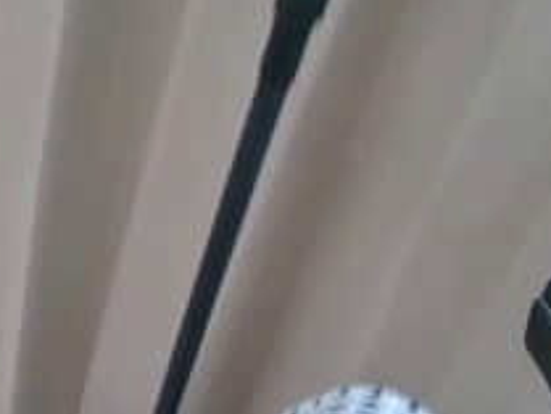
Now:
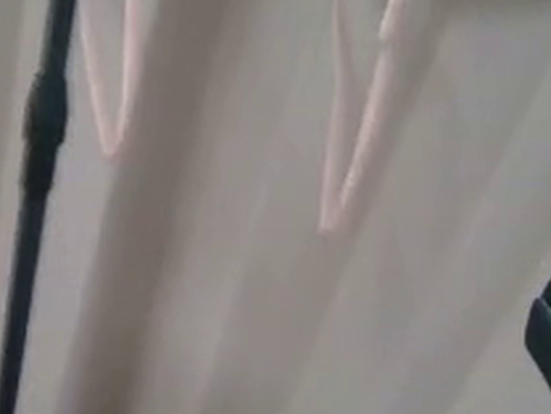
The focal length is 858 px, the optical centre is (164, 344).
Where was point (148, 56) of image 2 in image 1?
out of view
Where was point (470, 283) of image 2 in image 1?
out of view
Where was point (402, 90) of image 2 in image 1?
out of view
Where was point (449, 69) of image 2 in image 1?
out of view
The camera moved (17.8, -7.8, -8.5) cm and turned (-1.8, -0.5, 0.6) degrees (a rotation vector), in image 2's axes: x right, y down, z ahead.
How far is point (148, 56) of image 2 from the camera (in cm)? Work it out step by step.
Same point in image 1: out of view, so can't triangulate
Depth by eye ≈ 78.3 cm
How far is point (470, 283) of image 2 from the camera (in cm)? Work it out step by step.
Same point in image 1: out of view, so can't triangulate
Depth by eye ≈ 86.9 cm
